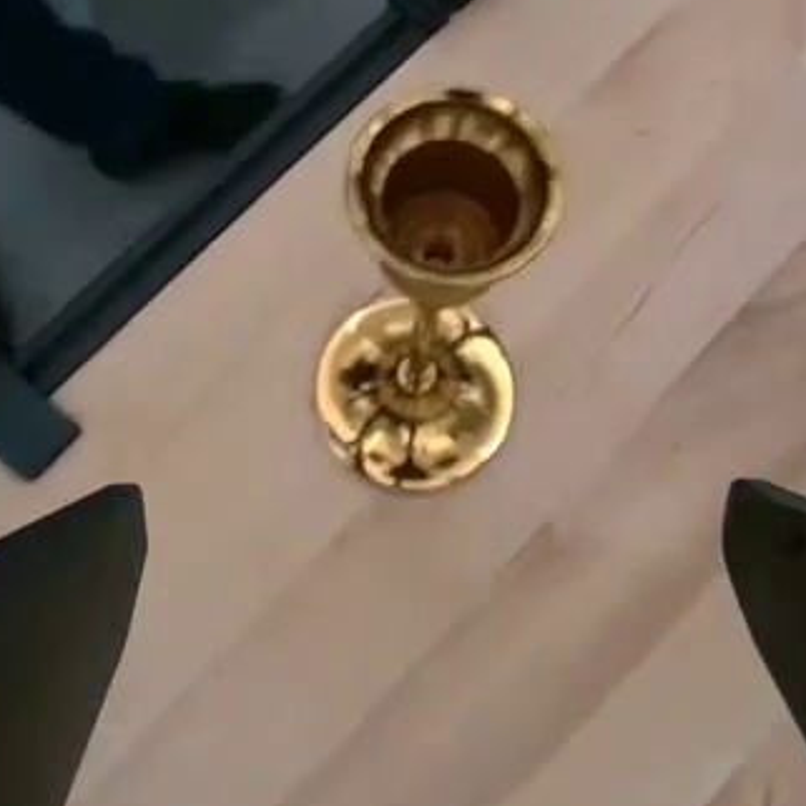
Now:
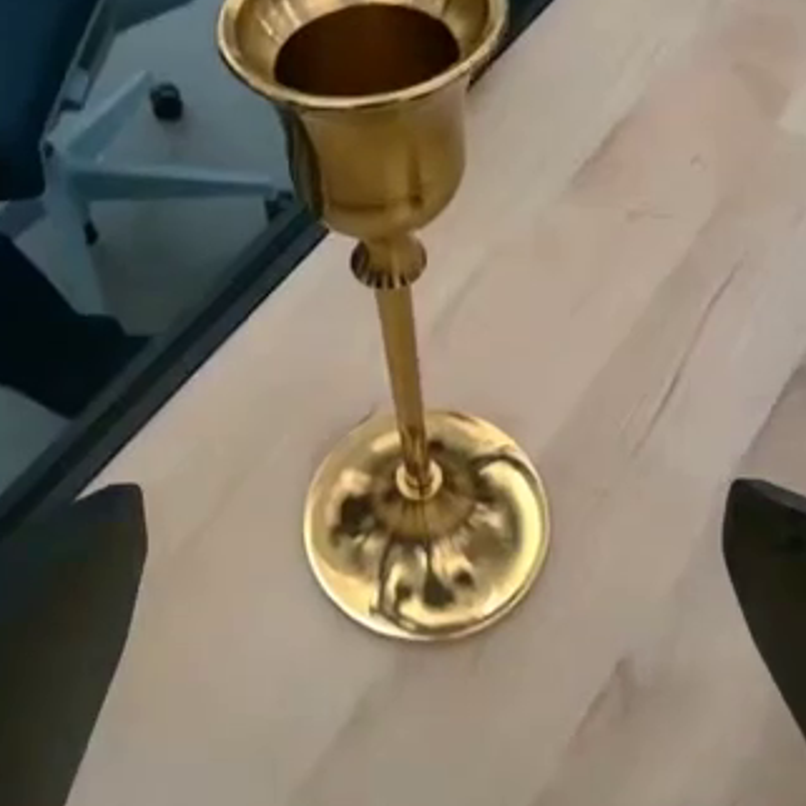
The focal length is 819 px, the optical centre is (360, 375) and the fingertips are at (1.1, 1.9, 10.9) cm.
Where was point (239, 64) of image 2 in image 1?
[358, 203]
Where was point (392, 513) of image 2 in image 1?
[388, 391]
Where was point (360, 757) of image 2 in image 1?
[338, 566]
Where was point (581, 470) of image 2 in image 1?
[546, 370]
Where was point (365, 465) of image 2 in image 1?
[378, 341]
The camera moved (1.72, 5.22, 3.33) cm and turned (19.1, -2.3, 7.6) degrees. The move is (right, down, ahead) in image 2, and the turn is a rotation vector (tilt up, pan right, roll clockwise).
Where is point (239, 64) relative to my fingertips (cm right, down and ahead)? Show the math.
Match in image 1: (358, 203)
Lens distortion: small
With the camera's turn undone = (358, 203) rotated by (-19.1, 2.3, -7.6) degrees = (387, 478)
Shift in y = 478 - 64 = 414 px
Pixels from centre = 478 - 375 = 103 px
Depth = (focal length * move down - pixels from centre * move ahead) / shift = (819 * 5.22 - 103 * 3.33) / 414 = (4275.18 - 342.99) / 414 = 3932.19 / 414 = 9.5 cm
Right of the camera = (x - centre x) * depth / focal length = (239 - 360) * 9.5 / 819 = -1.4 cm
Down from the camera = (y - centre y) * depth / focal length = (64 - 375) * 9.5 / 819 = -3.6 cm
Offset = (right, down, depth) - fingertips = (-1.4, -3.6, 9.5) - (1.1, 1.9, 10.9) = (-2.5, -5.5, -1.4) cm
Is that point where the fingertips would close? no
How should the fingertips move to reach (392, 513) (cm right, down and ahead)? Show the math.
Match in image 1: (388, 391)
Lens distortion: small
With the camera's turn undone = (388, 391) rotated by (-19.1, 2.3, -7.6) degrees = (445, 670)
Shift in y = 670 - 513 = 157 px
Pixels from centre = 670 - 375 = 295 px
Depth = (focal length * move down - pixels from centre * move ahead) / shift = (819 * 5.22 - 295 * 3.33) / 157 = (4275.18 - 982.35) / 157 = 3292.83 / 157 = 21.0 cm
Right of the camera = (x - centre x) * depth / focal length = (392 - 360) * 21.0 / 819 = 0.8 cm
Down from the camera = (y - centre y) * depth / focal length = (513 - 375) * 21.0 / 819 = 3.5 cm
Offset = (right, down, depth) - fingertips = (0.8, 3.5, 21.0) - (1.1, 1.9, 10.9) = (-0.3, 1.6, 10.1) cm
Is that point where the fingertips would close? no
